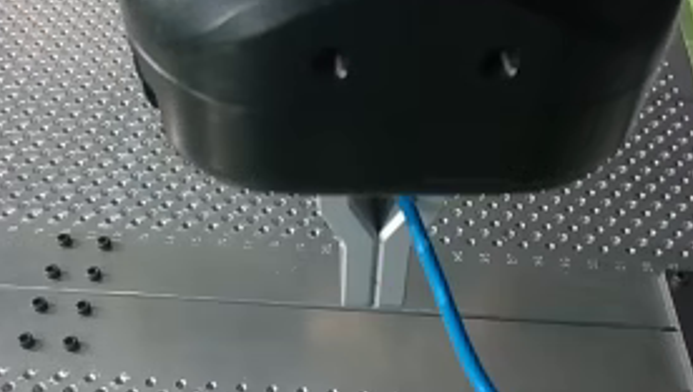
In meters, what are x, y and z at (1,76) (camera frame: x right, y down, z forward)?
(-0.318, -0.110, 0.703)

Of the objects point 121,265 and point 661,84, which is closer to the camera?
point 121,265

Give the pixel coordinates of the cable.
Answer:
(480, 388)

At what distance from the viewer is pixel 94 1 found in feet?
2.61

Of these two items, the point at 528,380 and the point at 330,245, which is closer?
the point at 528,380

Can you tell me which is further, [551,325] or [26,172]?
[26,172]

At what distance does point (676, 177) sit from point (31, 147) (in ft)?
1.77

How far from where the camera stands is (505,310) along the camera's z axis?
1.786 ft

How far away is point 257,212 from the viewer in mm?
600

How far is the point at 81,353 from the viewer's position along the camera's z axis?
1.643 ft

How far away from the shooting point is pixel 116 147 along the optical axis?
64.5 cm

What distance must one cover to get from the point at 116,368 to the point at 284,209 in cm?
18.2

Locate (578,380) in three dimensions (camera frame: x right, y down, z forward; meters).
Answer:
(0.154, 0.123, 0.507)

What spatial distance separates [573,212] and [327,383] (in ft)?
0.83

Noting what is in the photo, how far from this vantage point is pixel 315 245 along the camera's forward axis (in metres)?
0.58

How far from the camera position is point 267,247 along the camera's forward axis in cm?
57.5

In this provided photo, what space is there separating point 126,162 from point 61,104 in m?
0.10

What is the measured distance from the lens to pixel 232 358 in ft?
1.65
